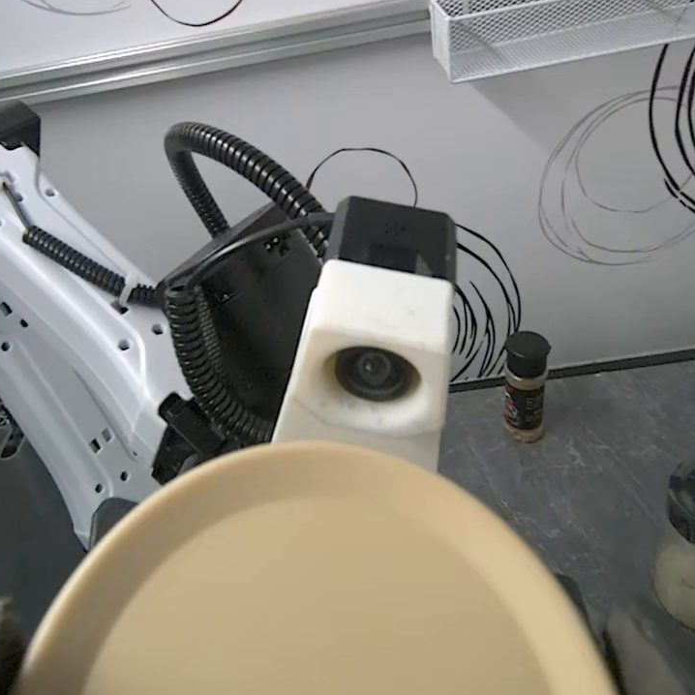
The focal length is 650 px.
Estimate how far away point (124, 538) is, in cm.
8.6
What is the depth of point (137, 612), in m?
0.082
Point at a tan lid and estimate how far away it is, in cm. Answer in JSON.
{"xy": [315, 662], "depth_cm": 7.8}
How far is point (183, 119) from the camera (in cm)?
66.5
